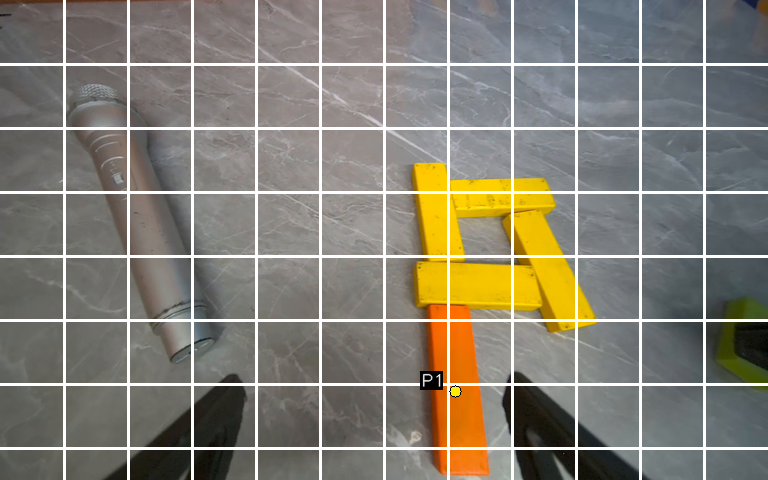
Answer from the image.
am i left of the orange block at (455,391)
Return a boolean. true
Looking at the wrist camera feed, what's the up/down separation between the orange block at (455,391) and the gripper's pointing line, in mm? 70 mm down
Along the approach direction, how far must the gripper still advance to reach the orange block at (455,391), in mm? 47 mm
